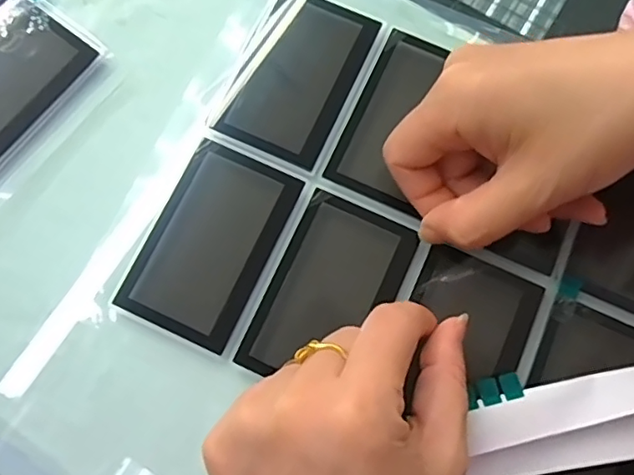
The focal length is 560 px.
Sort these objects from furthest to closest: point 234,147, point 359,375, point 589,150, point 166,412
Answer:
point 234,147, point 166,412, point 589,150, point 359,375

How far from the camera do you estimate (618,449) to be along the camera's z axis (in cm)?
23.0

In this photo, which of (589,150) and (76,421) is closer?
(589,150)

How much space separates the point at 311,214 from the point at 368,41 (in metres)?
0.094

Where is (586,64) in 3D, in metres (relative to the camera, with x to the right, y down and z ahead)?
(0.093, -0.060, 0.197)

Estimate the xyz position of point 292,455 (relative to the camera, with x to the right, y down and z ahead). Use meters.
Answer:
(-0.008, 0.067, 0.174)

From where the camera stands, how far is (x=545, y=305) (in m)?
0.246

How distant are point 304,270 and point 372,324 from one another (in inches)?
2.53

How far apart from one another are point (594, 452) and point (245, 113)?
8.13 inches

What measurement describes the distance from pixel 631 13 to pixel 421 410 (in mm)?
190

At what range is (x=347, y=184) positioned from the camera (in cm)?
25.8

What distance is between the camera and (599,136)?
0.644ft

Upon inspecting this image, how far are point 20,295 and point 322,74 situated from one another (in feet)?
0.567

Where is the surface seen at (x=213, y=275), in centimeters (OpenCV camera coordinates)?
(-4.6, 1.7, 24.8)

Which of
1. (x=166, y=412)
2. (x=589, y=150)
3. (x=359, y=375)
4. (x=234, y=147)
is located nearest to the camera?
(x=359, y=375)

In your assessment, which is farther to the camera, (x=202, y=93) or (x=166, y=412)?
(x=202, y=93)

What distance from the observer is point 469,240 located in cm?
22.0

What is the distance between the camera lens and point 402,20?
0.931 ft

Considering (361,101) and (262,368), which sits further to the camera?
(361,101)

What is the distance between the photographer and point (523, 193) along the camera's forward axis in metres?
0.207

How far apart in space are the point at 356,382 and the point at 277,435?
30 millimetres

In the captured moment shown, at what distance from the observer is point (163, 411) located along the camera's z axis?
23.3 cm

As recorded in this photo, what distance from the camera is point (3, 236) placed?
25.2 centimetres
